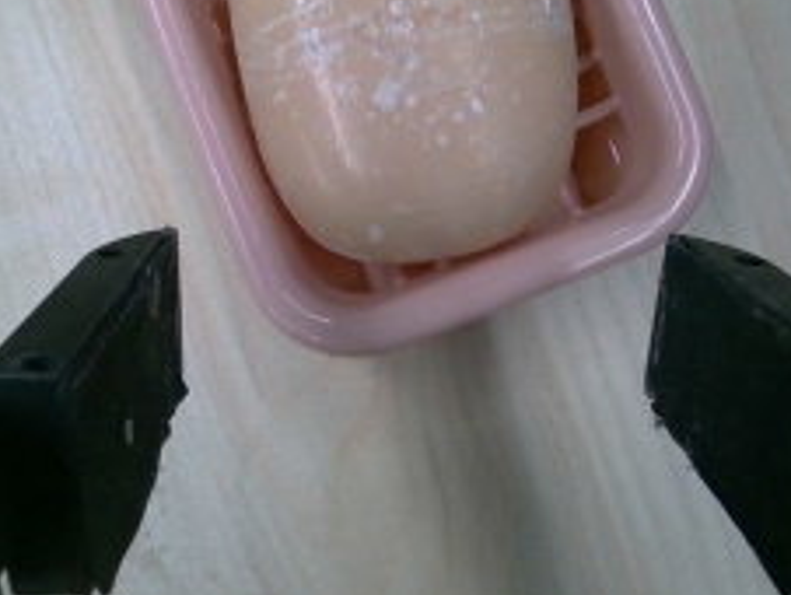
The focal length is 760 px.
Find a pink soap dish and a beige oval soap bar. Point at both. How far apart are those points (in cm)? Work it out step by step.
Pink soap dish: at (355, 306), depth ≈ 13.0 cm
Beige oval soap bar: at (400, 22), depth ≈ 12.2 cm
Gap in the image plane ≈ 4.7 cm
Depth gap = 13.0 − 12.2 = 0.8 cm
Total distance = √(gap in the image plane² + depth gap²) = √(4.7² + 0.8²) = 4.8 cm
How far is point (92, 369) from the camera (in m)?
0.070
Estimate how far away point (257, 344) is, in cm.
16.3
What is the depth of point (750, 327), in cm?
7.7
